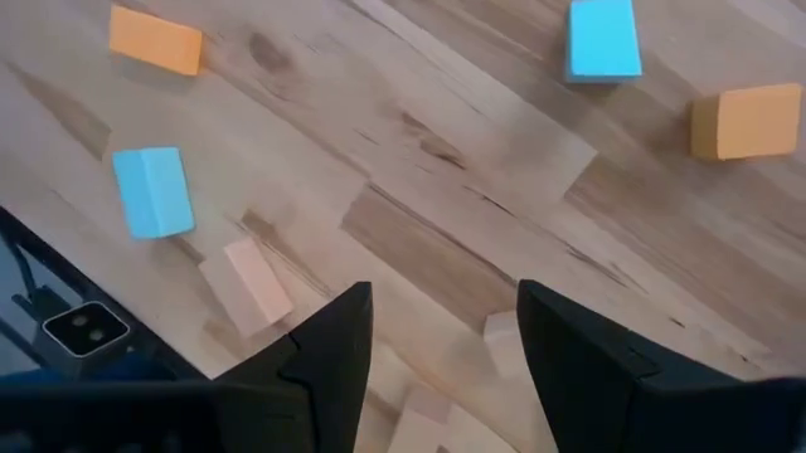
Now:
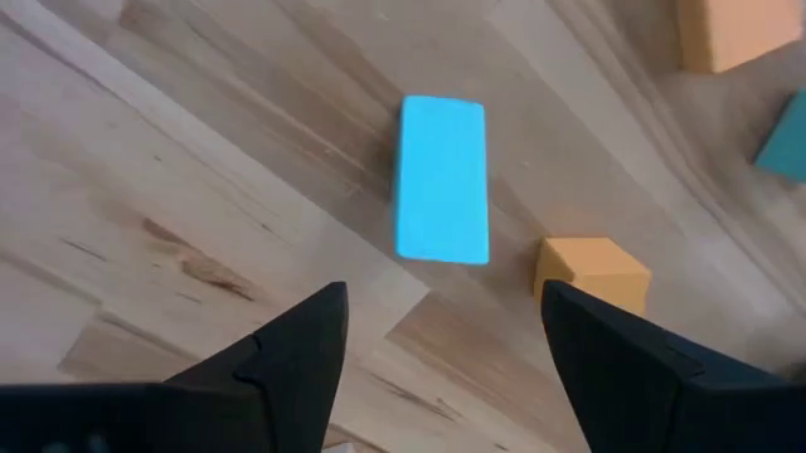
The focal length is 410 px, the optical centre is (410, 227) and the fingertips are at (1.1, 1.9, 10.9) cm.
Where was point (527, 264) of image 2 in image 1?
[683, 126]
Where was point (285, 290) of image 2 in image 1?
[486, 159]
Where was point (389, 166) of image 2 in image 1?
[562, 52]
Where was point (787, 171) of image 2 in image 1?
out of view
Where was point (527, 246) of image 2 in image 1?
[681, 108]
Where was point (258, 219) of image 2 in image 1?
[473, 106]
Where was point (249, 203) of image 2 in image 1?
[469, 95]
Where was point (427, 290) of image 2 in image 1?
[595, 152]
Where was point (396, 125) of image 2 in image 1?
[566, 22]
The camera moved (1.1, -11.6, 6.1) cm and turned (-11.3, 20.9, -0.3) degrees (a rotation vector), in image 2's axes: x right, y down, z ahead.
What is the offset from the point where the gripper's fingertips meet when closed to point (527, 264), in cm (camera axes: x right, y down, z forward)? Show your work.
Match in image 1: (683, 126)
Lens distortion: small
Corrected for the turn = (683, 126) rotated by (11.3, -20.9, 0.3) degrees = (513, 58)
Parallax in y = 58 - 264 = -206 px
Pixels from centre = 58 - 227 = -169 px
Depth = (focal length × move down - pixels from centre × move ahead) / parallax = (410 × (-11.6) - (-169) × 6.1) / (-206) = (-4756 - (-1030.9)) / (-206) = -3725.1 / (-206) = 18.1 cm
Right of the camera = (x - centre x) × depth / focal length = (527 - 410) × 18.1 / 410 = 5.2 cm
Down from the camera = (y - centre y) × depth / focal length = (264 - 227) × 18.1 / 410 = 1.6 cm
Offset = (right, down, depth) - fingertips = (5.2, 1.6, 18.1) - (1.1, 1.9, 10.9) = (4.1, -0.3, 7.2) cm
Is that point where the fingertips would close? no
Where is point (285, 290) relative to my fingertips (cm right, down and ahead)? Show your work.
Match in image 1: (486, 159)
Lens distortion: small
Corrected for the turn = (486, 159) rotated by (11.3, -20.9, 0.3) degrees = (335, 71)
Parallax in y = 71 - 290 = -219 px
Pixels from centre = 71 - 227 = -156 px
Depth = (focal length × move down - pixels from centre × move ahead) / parallax = (410 × (-11.6) - (-156) × 6.1) / (-219) = (-4756 - (-951.6)) / (-219) = -3804.4 / (-219) = 17.4 cm
Right of the camera = (x - centre x) × depth / focal length = (285 - 410) × 17.4 / 410 = -5.3 cm
Down from the camera = (y - centre y) × depth / focal length = (290 - 227) × 17.4 / 410 = 2.7 cm
Offset = (right, down, depth) - fingertips = (-5.3, 2.7, 17.4) - (1.1, 1.9, 10.9) = (-6.4, 0.8, 6.5) cm
Is that point where the fingertips would close? no
